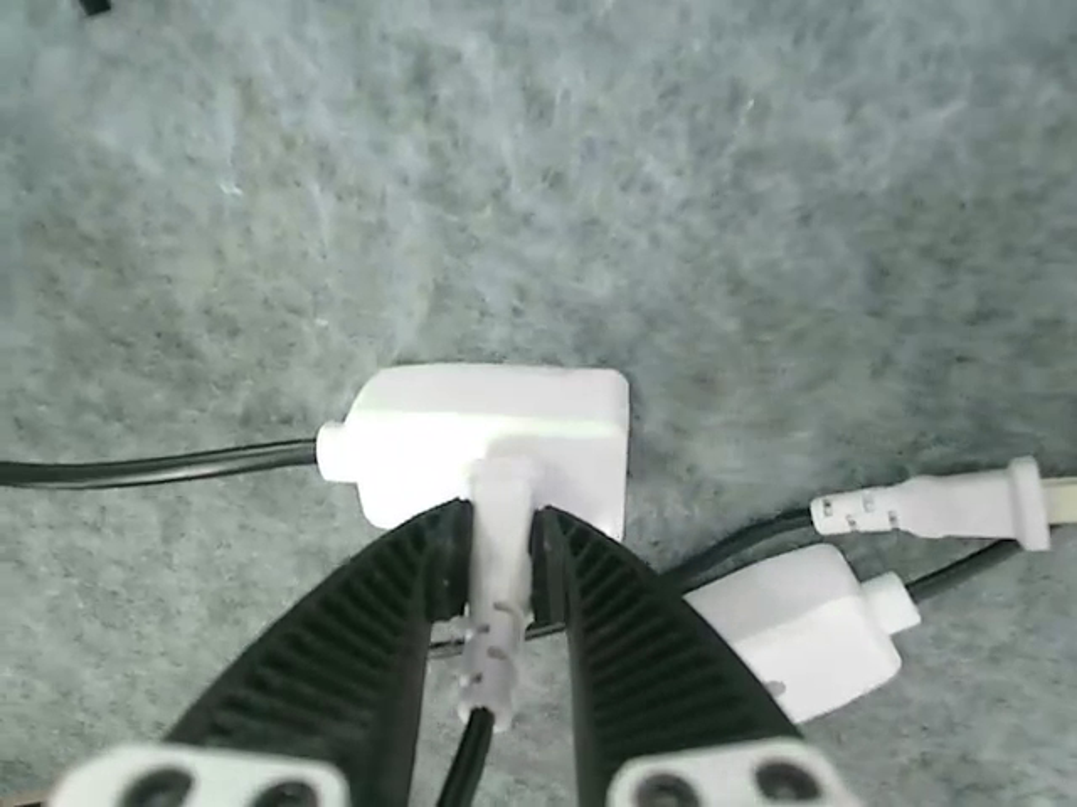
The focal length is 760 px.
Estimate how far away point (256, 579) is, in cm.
17.7
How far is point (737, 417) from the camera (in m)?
0.14
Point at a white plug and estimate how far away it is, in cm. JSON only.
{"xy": [810, 629], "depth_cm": 14.4}
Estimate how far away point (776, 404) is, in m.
0.14
